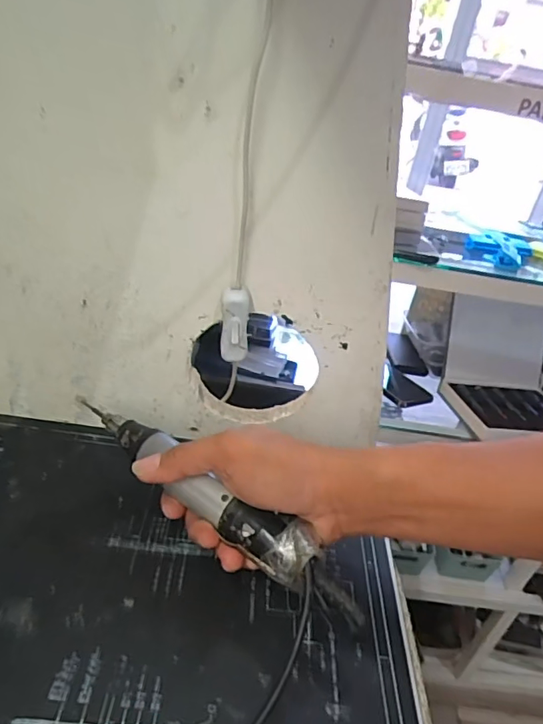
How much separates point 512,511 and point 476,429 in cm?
49.7

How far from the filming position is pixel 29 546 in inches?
13.12

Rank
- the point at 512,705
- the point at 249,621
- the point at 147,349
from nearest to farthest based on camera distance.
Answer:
the point at 249,621 → the point at 147,349 → the point at 512,705

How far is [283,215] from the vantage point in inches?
12.91

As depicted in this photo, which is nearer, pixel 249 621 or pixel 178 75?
pixel 178 75

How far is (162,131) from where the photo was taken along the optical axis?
0.303 meters

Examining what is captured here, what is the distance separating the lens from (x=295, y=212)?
32.7cm

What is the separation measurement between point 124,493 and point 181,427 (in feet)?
0.249

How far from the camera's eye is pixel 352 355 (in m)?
0.388

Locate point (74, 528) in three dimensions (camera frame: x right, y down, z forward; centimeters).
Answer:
(-13.5, 11.4, 34.9)

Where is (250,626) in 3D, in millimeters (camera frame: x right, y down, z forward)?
(-13, 162, 314)

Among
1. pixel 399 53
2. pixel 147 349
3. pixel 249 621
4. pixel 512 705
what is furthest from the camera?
pixel 512 705

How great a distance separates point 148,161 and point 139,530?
24.5 cm

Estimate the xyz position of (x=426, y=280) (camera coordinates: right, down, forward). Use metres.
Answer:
(0.188, -0.099, 0.621)

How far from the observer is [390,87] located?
0.949 ft

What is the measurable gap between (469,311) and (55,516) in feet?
2.373

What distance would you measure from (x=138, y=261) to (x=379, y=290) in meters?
0.166

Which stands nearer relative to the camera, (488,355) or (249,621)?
(249,621)

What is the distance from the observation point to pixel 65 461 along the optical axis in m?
0.396

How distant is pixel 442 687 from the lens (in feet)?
3.461

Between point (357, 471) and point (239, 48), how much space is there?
0.807 feet

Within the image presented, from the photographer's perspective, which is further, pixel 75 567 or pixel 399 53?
pixel 75 567

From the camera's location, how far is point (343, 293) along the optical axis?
0.358 m
